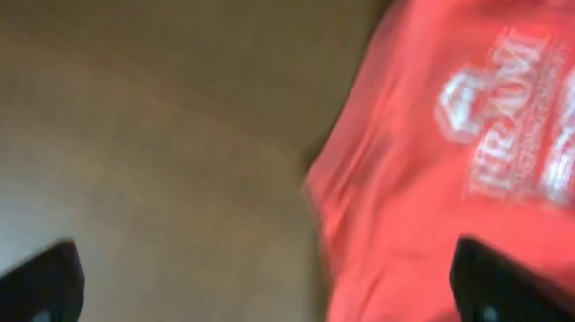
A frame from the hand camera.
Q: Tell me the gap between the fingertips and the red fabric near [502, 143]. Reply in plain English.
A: Close to 22.9 cm.
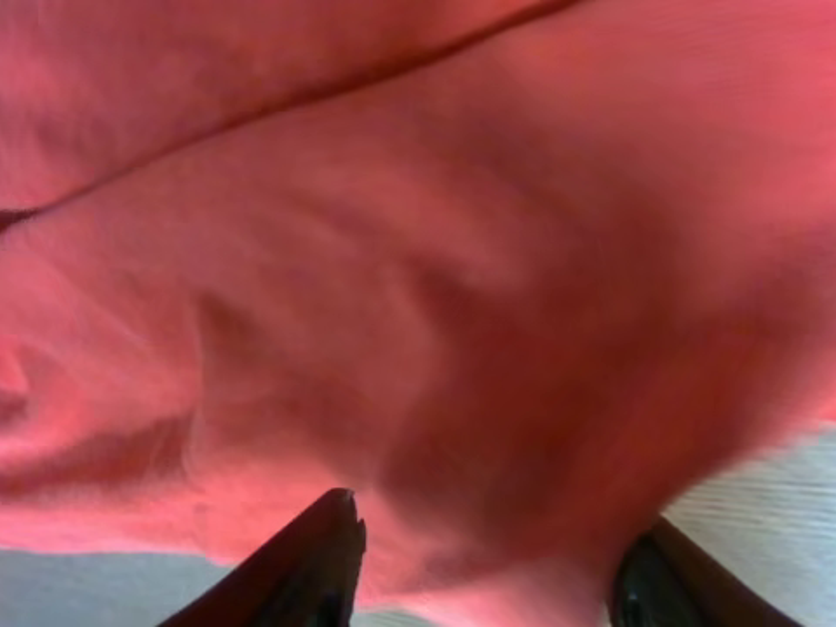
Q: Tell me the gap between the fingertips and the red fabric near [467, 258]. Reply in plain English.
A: Close to 5.0 cm.
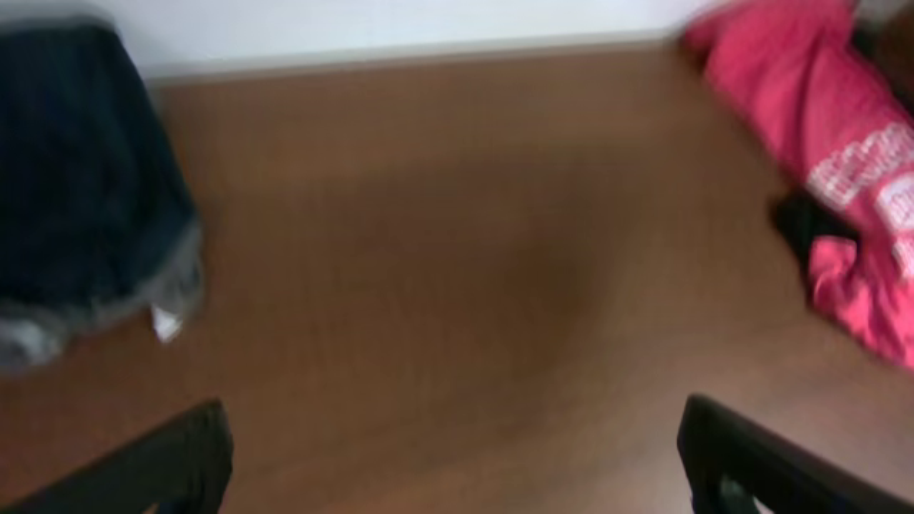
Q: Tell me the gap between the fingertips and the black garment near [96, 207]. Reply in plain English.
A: Close to 34.3 cm.
